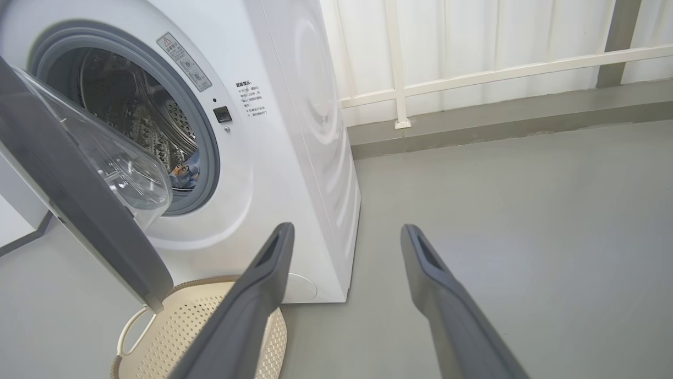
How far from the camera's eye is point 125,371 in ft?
1.528

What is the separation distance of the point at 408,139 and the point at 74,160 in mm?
1038

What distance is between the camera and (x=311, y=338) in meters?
0.544

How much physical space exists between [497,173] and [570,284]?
439 millimetres

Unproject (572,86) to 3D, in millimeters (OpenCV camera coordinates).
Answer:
(988, -433, 1078)

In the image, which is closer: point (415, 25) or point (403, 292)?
point (403, 292)

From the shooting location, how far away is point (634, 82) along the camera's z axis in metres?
1.033

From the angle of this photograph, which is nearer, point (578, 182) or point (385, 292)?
point (385, 292)

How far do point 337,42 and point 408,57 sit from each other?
0.953 ft

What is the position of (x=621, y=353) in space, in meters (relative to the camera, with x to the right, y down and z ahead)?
(0.436, 0.251, 0.383)

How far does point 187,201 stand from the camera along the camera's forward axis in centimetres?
50.2

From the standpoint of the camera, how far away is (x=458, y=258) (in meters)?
0.623

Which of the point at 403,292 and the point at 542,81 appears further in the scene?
the point at 542,81

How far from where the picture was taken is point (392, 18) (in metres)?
0.936

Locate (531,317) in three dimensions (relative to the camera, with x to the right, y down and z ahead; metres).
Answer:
(0.349, 0.228, 0.470)

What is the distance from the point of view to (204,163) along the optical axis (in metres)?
0.444

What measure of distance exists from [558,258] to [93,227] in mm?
760

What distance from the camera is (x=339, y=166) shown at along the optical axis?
64.0 cm

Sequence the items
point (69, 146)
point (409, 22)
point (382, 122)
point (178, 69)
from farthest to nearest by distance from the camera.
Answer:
point (382, 122), point (409, 22), point (178, 69), point (69, 146)

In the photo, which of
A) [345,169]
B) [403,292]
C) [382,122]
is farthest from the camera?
[382,122]

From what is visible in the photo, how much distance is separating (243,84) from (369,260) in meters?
0.507

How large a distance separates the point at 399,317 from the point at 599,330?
1.079 ft

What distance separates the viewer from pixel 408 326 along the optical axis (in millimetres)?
516
